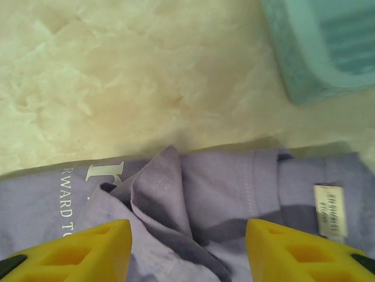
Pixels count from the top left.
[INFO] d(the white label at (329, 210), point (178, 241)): 10.8 cm
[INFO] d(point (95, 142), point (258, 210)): 15.0 cm
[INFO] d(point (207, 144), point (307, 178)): 8.0 cm
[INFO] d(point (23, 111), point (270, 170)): 23.3 cm
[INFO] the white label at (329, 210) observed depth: 16.0 cm
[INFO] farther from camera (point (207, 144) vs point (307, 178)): Point (207, 144)
